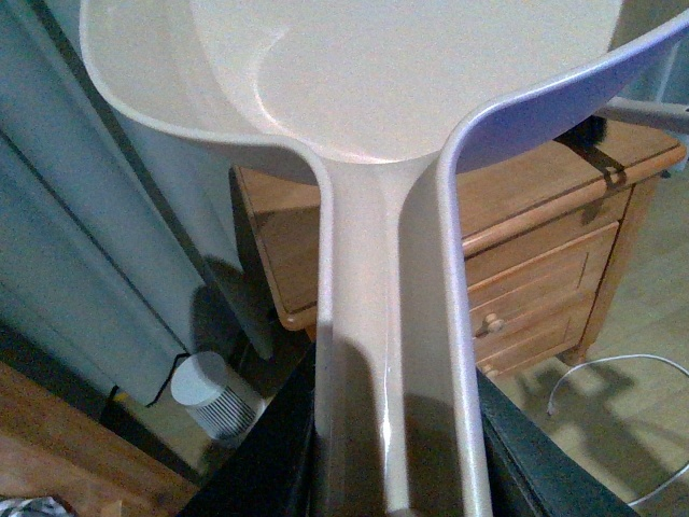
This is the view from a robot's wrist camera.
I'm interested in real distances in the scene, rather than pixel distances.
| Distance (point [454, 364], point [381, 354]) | 2.4 cm |
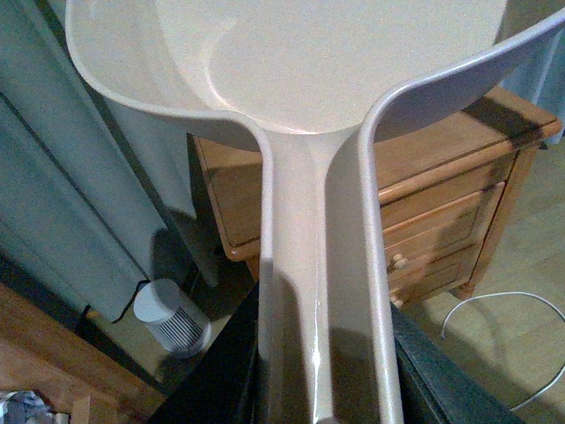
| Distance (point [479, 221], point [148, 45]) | 59.1 cm |
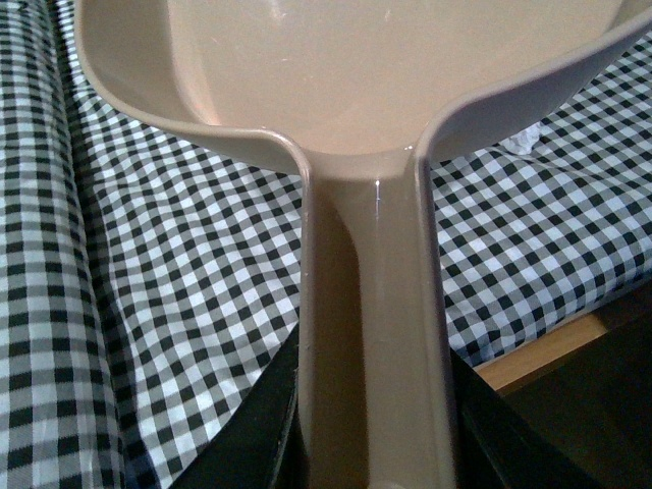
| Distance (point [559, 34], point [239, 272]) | 26.6 cm |
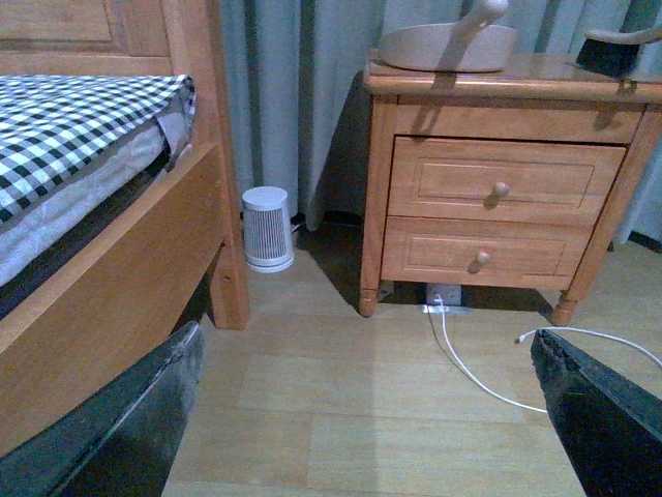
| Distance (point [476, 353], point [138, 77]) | 74.8 cm |
